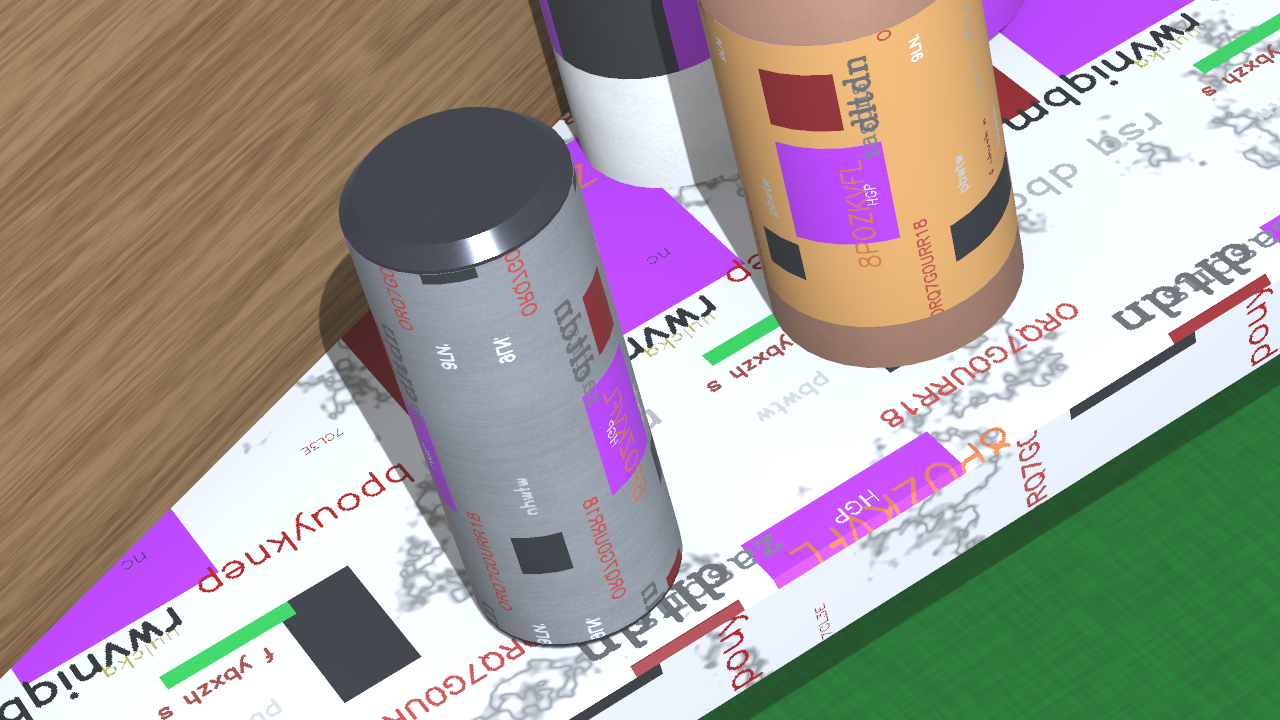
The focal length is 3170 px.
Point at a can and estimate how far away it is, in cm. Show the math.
Pixel: (514, 371)
Edges: (408, 413), (624, 340)
Span in pixels = √((624 - 408)² + (413 - 340)²) = 228 px
Physical span ≈ 5.2 cm
Distance from the camera = focal length · physical span / span in pixels = 3170 · 5.2 / 228 = 72.3 cm
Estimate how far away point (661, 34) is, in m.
0.85
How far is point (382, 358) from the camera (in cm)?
85.8
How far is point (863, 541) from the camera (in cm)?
78.0
